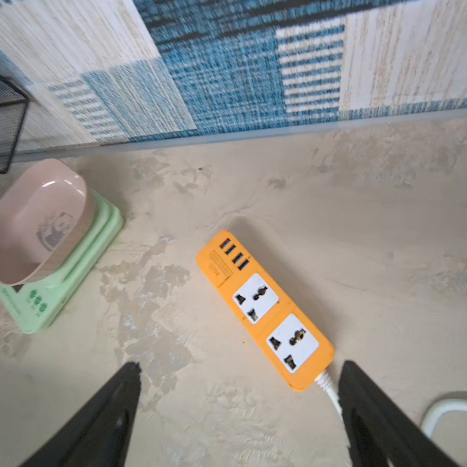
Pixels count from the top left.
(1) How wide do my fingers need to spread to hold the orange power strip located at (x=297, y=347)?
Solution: 4.9 cm
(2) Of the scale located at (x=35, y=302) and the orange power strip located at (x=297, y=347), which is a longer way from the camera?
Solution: the scale
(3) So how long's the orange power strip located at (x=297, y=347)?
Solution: 15.9 cm
